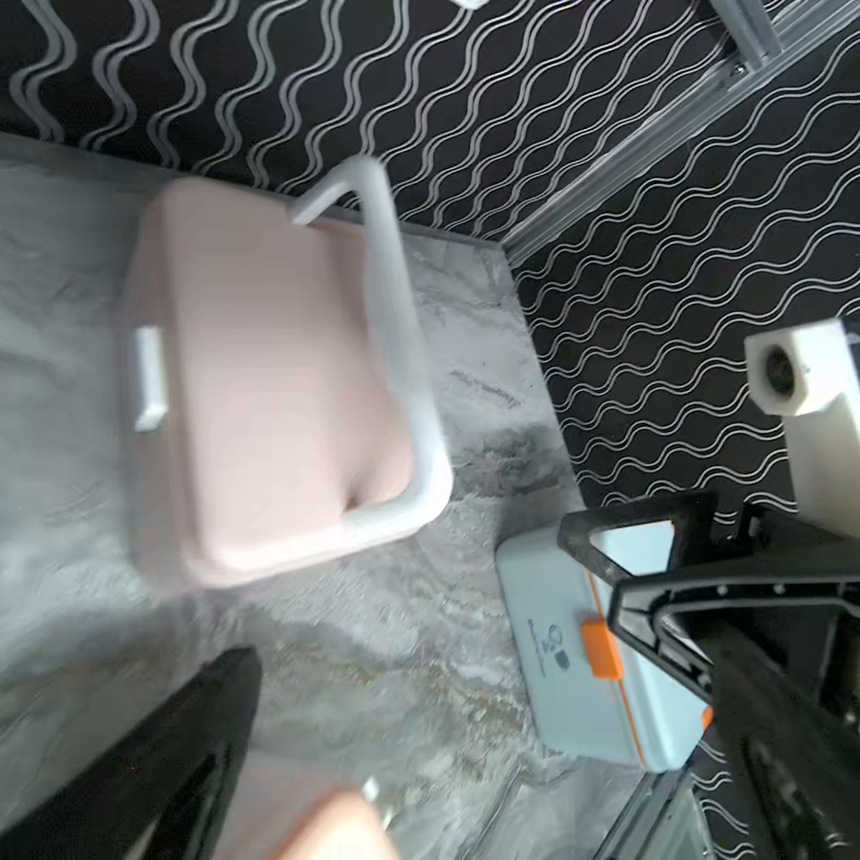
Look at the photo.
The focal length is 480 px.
Distance from the claw tips to the curved white handle near (380, 521) is estimated at 0.199 m.
